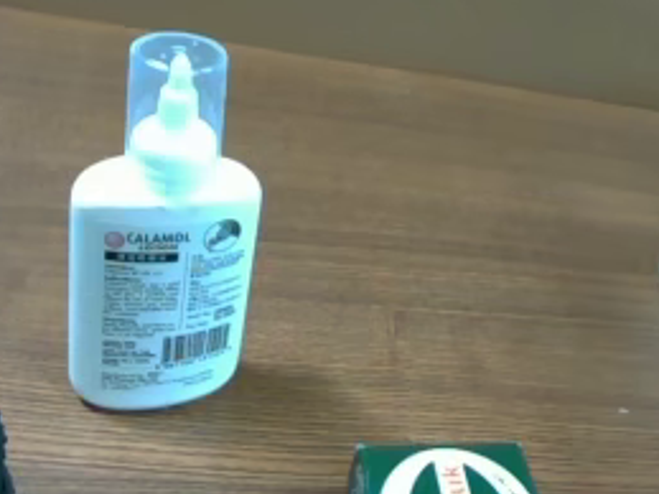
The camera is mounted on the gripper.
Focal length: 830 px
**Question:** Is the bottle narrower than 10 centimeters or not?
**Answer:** yep

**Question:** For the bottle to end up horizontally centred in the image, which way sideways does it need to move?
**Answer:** right

